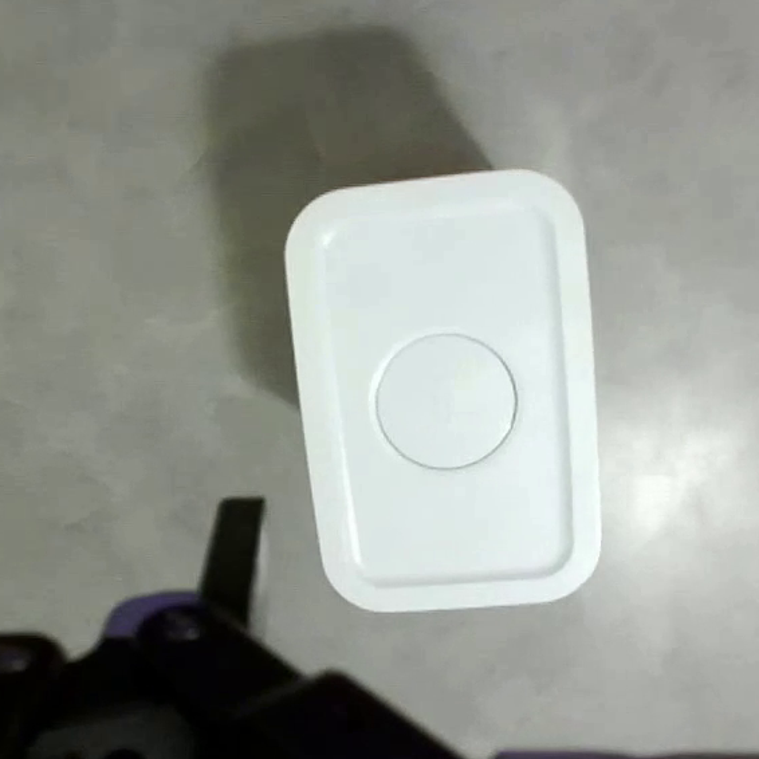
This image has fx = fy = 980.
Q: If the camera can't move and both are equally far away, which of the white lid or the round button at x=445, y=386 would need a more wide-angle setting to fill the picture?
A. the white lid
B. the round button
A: A
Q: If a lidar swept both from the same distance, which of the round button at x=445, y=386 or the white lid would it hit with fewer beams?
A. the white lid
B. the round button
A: B
